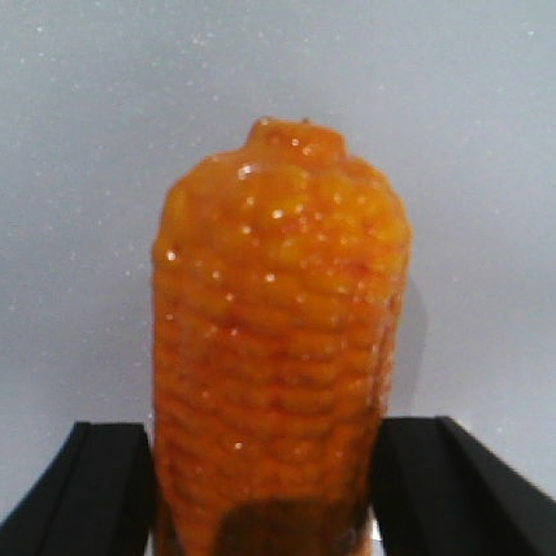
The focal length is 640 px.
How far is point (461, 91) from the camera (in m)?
0.134
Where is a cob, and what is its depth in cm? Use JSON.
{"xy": [281, 247], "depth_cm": 9.1}
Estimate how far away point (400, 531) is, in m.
0.096
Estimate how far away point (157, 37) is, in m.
0.137
